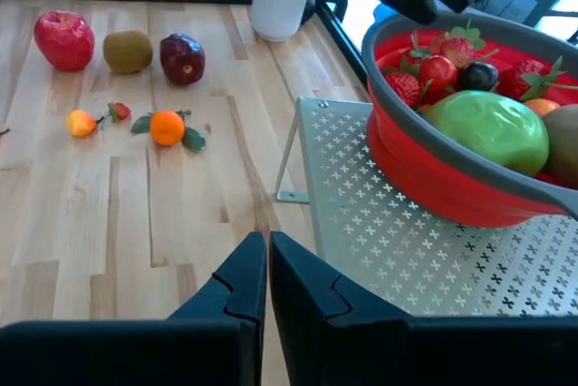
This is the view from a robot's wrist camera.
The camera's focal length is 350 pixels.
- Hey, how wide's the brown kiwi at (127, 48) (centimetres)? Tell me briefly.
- Roughly 6.5 cm.
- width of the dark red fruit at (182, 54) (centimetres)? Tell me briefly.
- My estimate is 6.3 cm.
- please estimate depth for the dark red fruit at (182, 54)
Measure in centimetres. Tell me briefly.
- The dark red fruit at (182, 54) sits about 48.6 cm away.
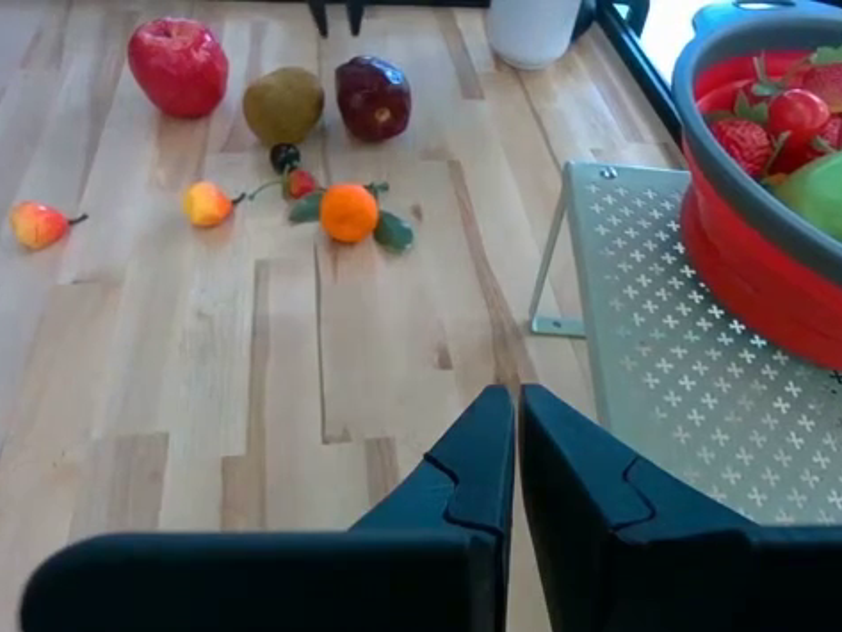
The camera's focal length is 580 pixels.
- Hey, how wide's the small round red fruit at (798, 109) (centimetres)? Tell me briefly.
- Roughly 2.4 cm.
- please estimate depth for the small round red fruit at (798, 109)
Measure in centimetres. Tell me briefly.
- The small round red fruit at (798, 109) sits about 25.2 cm away.
